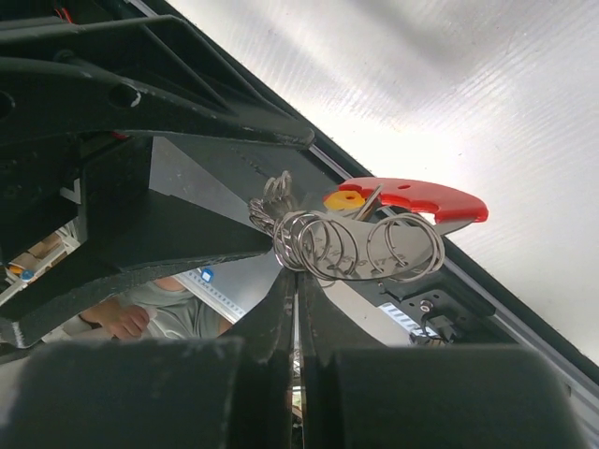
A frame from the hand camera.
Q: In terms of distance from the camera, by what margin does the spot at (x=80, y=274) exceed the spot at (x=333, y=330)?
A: My estimate is 72 mm.
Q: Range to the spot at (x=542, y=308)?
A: Estimated at 337 mm.
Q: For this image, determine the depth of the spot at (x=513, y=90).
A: 225 mm, roughly.
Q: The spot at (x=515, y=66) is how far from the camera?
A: About 215 mm.
